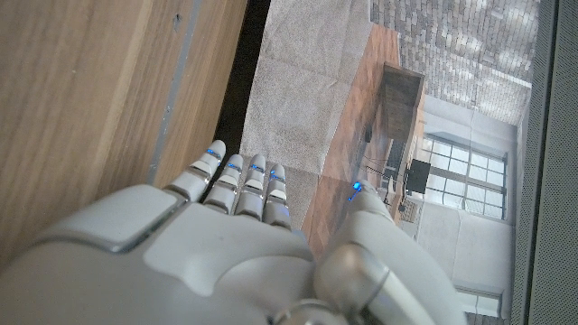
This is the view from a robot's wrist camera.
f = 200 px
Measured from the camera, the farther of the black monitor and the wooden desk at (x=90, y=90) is the black monitor.
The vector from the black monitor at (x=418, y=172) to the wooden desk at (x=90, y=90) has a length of 608 millimeters.
